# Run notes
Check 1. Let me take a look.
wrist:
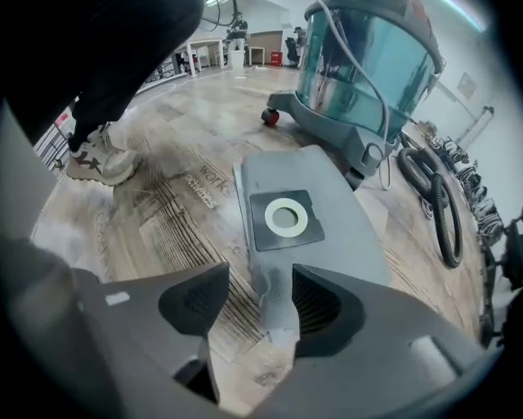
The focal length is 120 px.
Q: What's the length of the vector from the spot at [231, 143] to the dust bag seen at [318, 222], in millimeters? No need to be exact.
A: 260 mm
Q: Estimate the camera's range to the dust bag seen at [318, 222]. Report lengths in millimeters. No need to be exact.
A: 178 mm
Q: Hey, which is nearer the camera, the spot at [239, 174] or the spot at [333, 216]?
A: the spot at [333, 216]
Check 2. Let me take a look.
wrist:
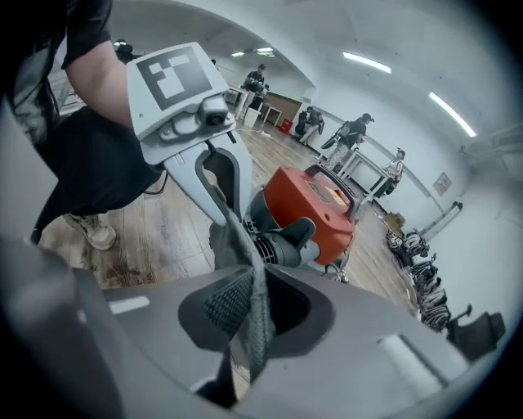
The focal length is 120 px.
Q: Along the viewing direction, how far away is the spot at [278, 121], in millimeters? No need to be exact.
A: 4650 mm
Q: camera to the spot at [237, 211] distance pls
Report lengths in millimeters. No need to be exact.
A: 126 mm
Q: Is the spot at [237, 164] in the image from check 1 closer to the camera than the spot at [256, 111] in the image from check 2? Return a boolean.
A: true
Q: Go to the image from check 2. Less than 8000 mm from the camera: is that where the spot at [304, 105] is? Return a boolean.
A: true
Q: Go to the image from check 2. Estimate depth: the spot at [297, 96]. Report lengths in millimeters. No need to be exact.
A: 3819 mm
